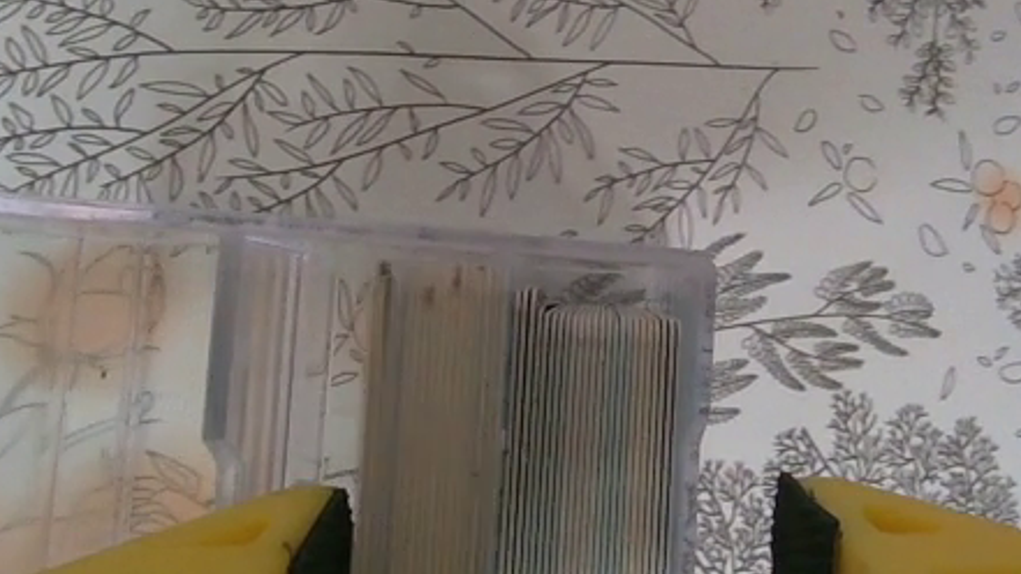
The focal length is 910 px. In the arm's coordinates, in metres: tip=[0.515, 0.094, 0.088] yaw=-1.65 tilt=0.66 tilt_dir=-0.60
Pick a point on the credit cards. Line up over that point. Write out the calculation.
Credit cards: at (526, 482)
Going straight down, the gripper lands at: (533, 503)
Gap right in the picture ≈ -0.001 m
Gap up in the picture ≈ 0.002 m
Picture right, in the arm's axes = (cos(yaw), sin(yaw)) = (cos(-1.65), sin(-1.65)) = (-0.079, -0.997)
Picture up, in the arm's axes = (-sin(yaw), cos(yaw)) = (0.997, -0.079)
Move = gap right × picture right + gap up × picture up = -0.001 × (-0.079, -0.997) + 0.002 × (0.997, -0.079) = (0.002, 0.001) m
Goal = tip + move = (0.515, 0.094) + (0.002, 0.001) = (0.517, 0.095) m
Distance to move = √(0.002² + 0.001²) = 0.002 m
Lined up to begin with (within 0.02 m)? 0.002 < 0.02, so yes
